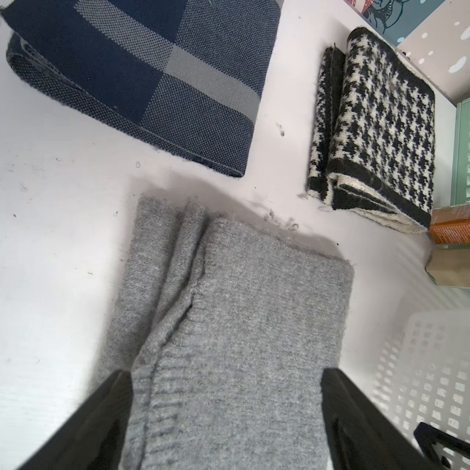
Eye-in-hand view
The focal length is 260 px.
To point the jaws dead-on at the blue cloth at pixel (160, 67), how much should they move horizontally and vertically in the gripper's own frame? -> Left by 2.5 in, then up by 4.1 in.
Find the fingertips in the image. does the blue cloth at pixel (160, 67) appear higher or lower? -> Higher.
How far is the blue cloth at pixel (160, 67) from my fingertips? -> 9.9 in.
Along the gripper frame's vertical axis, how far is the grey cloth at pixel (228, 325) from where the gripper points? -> Down by 3.0 in.
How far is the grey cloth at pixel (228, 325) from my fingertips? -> 4.9 in.
